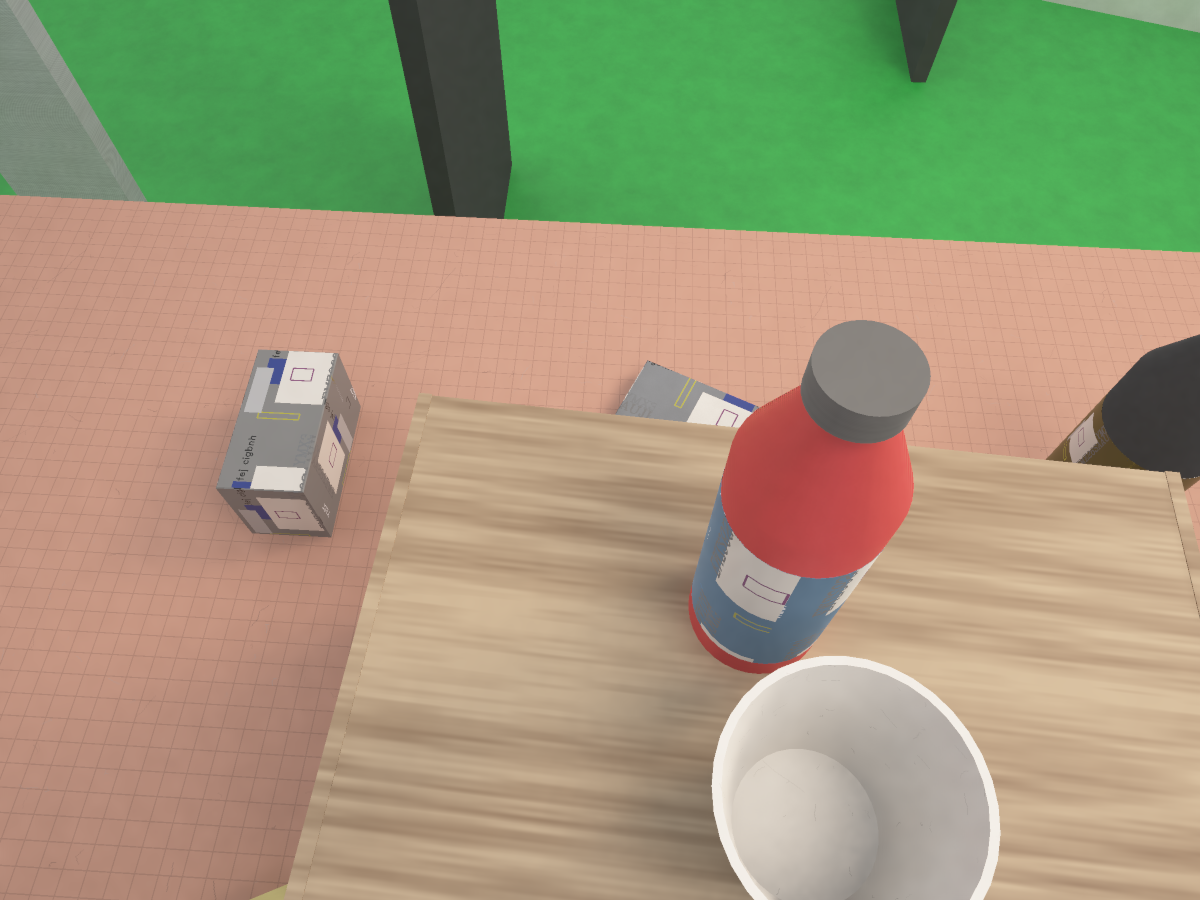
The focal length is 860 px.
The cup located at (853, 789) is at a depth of 33.5 cm.
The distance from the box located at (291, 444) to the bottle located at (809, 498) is 47.7 cm.
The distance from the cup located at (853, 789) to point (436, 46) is 119.4 cm.
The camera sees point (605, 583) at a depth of 38.1 cm.
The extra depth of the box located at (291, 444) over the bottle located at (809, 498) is 38.4 cm.
